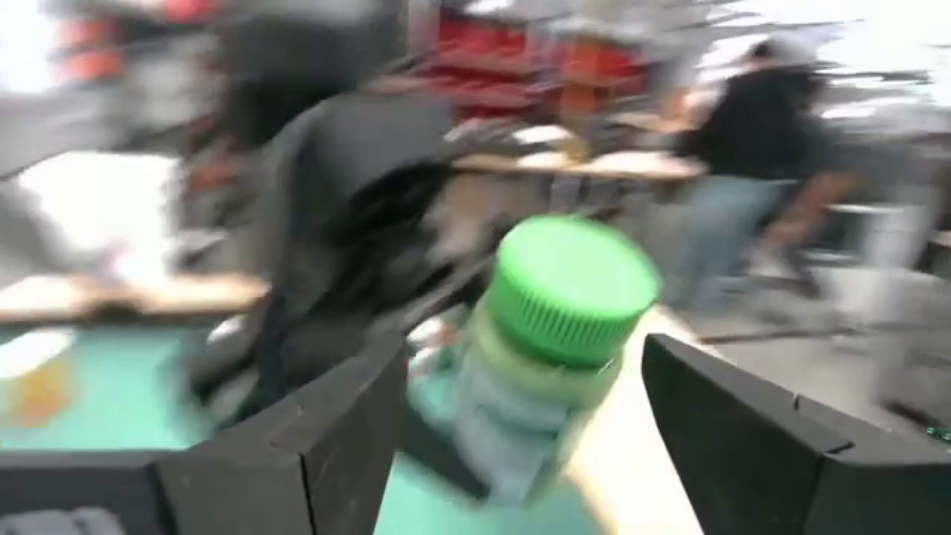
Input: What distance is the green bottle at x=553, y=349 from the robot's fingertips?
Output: About 0.017 meters.
